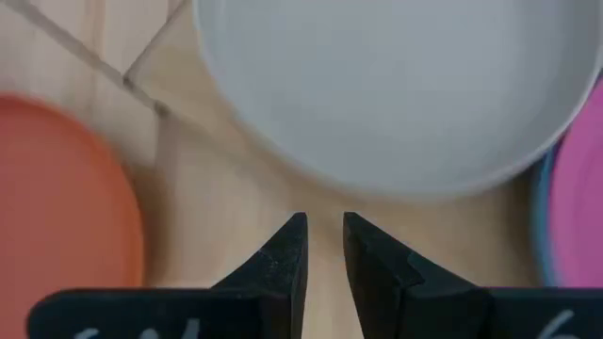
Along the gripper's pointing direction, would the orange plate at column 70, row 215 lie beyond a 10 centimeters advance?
no

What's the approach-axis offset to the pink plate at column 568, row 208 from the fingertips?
about 2.8 centimeters

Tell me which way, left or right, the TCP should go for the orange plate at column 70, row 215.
left

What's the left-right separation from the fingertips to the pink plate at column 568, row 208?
right by 11.3 centimeters

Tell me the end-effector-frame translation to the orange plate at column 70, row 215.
left by 16.0 centimeters; down by 4.0 centimeters; forward by 7.7 centimeters

